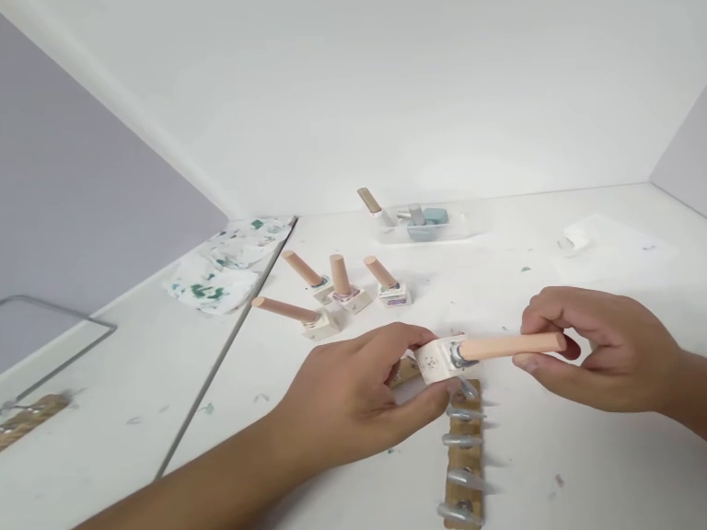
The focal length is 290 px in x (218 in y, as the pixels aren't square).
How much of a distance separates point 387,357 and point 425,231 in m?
0.264

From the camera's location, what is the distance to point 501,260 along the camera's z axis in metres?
0.326

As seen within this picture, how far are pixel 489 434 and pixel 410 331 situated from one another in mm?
136

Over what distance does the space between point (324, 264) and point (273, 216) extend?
0.173 meters

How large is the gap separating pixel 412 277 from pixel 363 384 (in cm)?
21.4

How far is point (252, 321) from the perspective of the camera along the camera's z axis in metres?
0.378

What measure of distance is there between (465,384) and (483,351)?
0.267 ft

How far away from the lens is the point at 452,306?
0.299 m

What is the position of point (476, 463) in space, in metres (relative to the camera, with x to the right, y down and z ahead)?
(0.082, 0.184, 0.180)

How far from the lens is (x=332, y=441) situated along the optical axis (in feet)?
0.519

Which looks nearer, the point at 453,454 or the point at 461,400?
the point at 453,454

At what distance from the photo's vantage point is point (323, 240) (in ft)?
1.525

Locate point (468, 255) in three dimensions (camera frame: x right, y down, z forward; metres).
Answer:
(0.144, -0.018, 0.351)

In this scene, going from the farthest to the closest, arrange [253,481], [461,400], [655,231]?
[655,231] → [461,400] → [253,481]

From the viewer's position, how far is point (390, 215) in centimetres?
45.5

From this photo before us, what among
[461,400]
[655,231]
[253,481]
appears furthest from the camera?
[655,231]

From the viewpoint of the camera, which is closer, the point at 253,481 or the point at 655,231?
the point at 253,481

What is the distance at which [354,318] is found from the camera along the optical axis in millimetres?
329

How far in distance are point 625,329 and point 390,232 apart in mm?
360

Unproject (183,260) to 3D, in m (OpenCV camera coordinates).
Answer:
(-0.202, -0.005, 0.455)

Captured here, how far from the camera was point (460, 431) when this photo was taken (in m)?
0.198

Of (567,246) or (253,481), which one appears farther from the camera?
(567,246)

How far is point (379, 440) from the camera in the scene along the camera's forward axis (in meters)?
0.154
